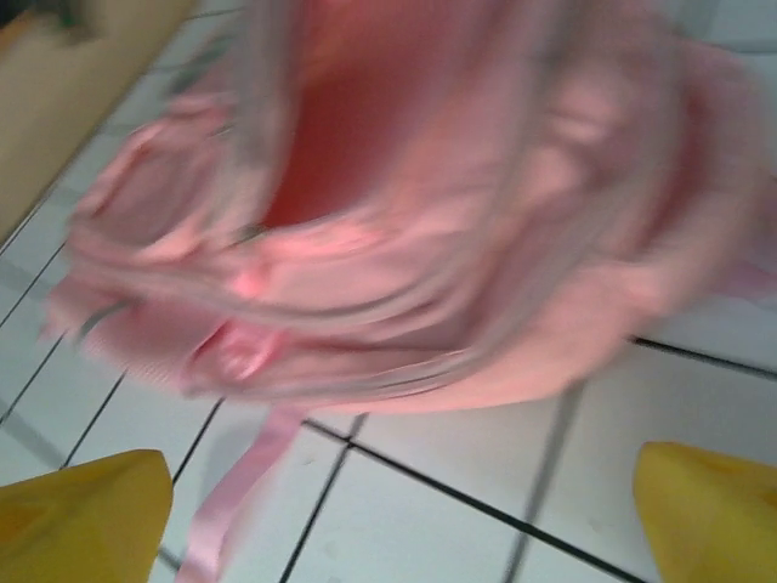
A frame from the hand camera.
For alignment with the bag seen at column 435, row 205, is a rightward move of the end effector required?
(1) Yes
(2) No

1

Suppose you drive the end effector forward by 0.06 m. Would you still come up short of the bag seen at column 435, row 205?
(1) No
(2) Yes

2

